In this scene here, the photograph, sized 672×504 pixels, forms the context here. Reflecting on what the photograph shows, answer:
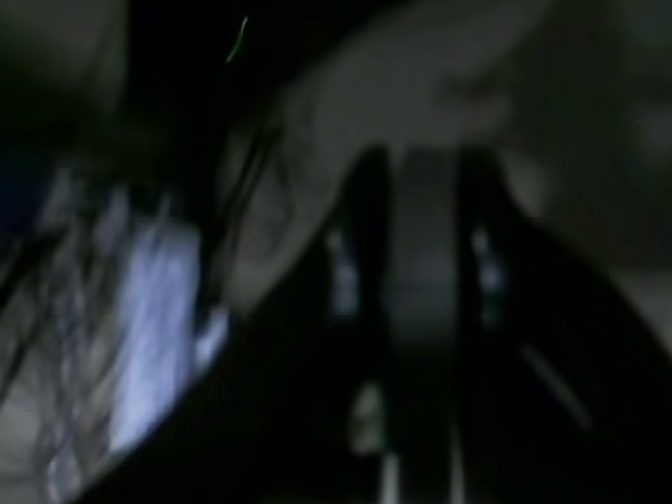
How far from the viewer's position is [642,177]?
210mm

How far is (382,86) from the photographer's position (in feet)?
0.717

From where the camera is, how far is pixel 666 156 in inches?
8.26

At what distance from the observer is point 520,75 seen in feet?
0.704

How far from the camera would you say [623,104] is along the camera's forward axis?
21.1 centimetres

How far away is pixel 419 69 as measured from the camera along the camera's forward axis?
8.57 inches

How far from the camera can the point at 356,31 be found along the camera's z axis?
0.219m

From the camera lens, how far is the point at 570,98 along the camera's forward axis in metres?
0.213

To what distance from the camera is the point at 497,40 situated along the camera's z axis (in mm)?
215
